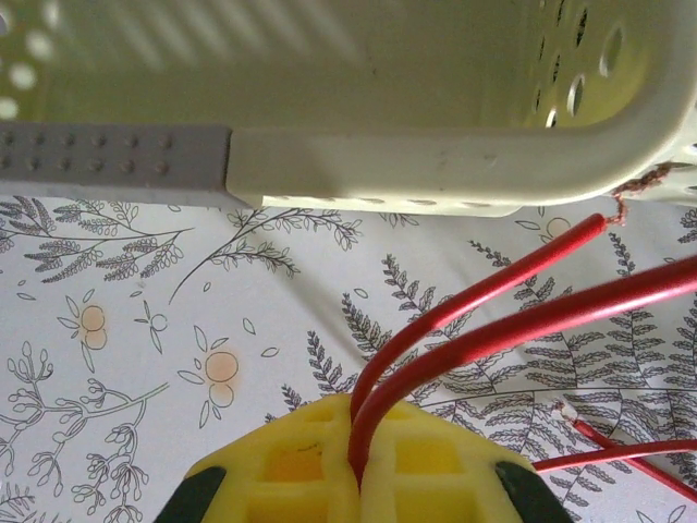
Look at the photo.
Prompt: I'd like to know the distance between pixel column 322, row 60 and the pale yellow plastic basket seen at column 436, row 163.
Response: about 11.2 cm

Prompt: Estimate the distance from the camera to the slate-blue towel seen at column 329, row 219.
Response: no slate-blue towel in this image

